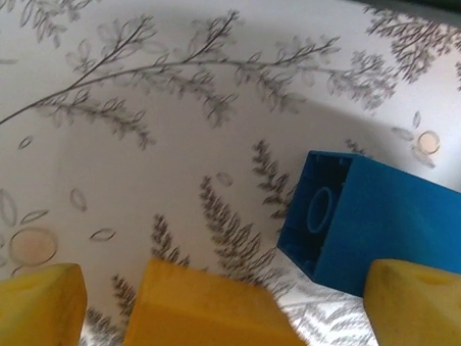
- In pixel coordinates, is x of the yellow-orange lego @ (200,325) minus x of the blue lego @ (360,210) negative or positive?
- Negative.
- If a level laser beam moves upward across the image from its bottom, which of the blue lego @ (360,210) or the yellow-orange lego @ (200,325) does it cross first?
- The yellow-orange lego.
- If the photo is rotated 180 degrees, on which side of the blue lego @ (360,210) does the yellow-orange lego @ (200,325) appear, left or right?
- Right.
